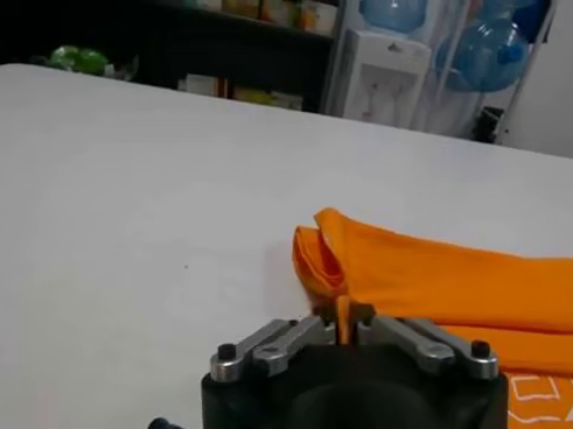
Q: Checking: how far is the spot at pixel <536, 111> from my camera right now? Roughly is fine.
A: 1.9 meters
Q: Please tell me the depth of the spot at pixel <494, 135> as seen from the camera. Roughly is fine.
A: 1.7 meters
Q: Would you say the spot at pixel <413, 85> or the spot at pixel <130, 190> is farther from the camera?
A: The spot at pixel <413, 85>
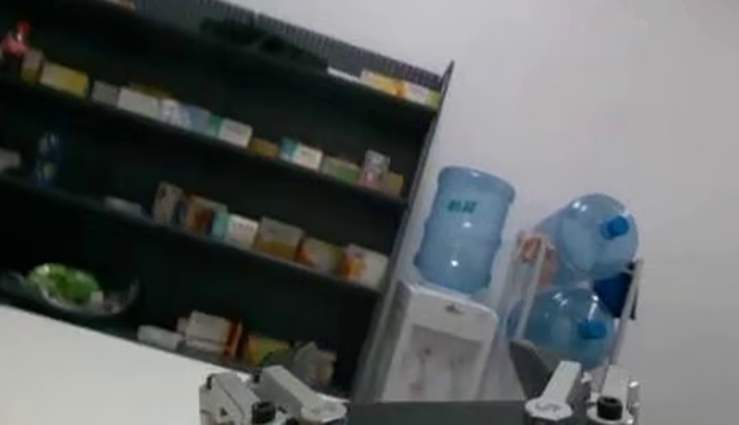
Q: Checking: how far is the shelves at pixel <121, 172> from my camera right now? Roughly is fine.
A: 1.9 meters
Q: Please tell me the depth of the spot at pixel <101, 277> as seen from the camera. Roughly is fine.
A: 1.9 meters
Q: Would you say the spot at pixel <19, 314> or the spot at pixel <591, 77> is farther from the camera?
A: The spot at pixel <591, 77>
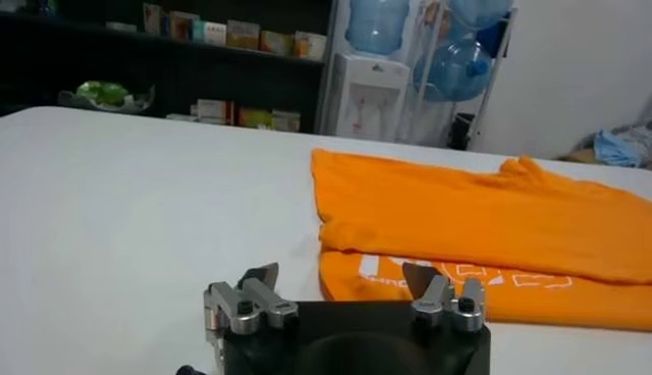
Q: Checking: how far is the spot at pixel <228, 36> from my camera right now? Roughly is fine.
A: 1.6 meters
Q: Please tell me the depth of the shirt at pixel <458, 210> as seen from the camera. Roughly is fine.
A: 0.4 meters
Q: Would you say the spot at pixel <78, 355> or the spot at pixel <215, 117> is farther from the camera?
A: The spot at pixel <215, 117>
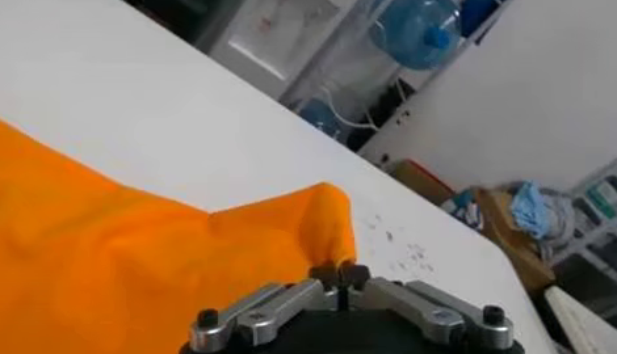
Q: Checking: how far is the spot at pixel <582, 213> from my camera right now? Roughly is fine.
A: 2.4 meters
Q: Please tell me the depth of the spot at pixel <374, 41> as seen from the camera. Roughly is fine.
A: 1.7 meters
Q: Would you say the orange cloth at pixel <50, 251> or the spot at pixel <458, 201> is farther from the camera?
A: The spot at pixel <458, 201>
